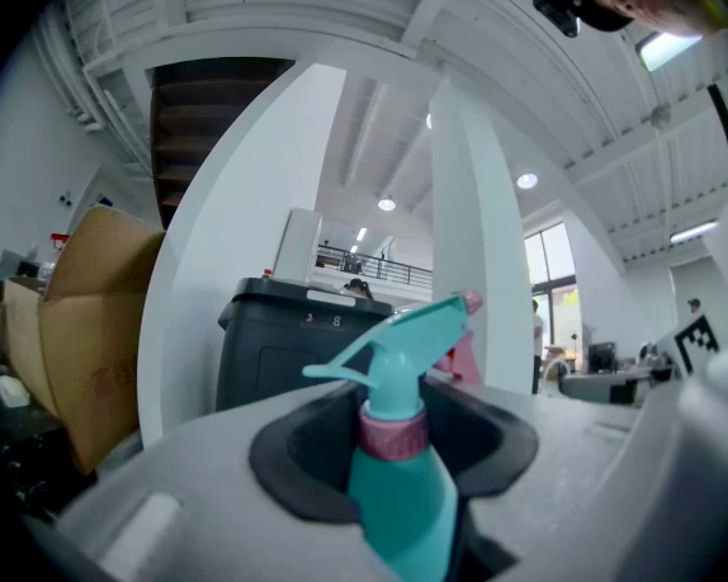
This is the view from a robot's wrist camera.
I want to know how far the surface at x=234, y=233 is from the camera. Roughly is fine. Answer in a sentence.
Answer:
The distance from the camera to the surface at x=234, y=233 is 70 cm.
Say which is more distant from the camera: the surface at x=412, y=296 or the surface at x=530, y=384. Answer in a sentence.
Answer:
Of the surface at x=412, y=296 and the surface at x=530, y=384, the one sitting further away is the surface at x=412, y=296.
Pick the farther one: the surface at x=504, y=345 or the surface at x=283, y=354. Answer in a sentence.
Answer:
Given the surface at x=504, y=345 and the surface at x=283, y=354, the farther one from the lens is the surface at x=283, y=354.
Let me know the depth of the surface at x=353, y=298. Roughly is fine. Answer in a sentence.
Answer:
The surface at x=353, y=298 sits 54 cm from the camera.
Tell me how far into the scene the surface at x=209, y=246 sits, measured from the camera. Roughly is fine. Answer in a sentence.
Answer:
In camera coordinates, the surface at x=209, y=246 has a depth of 55 cm.
From the surface at x=283, y=354, how far is the surface at x=353, y=298? Roughly is fine. Answer in a sentence.
Answer:
A straight line from the surface at x=283, y=354 to the surface at x=353, y=298 would be 24 cm long.
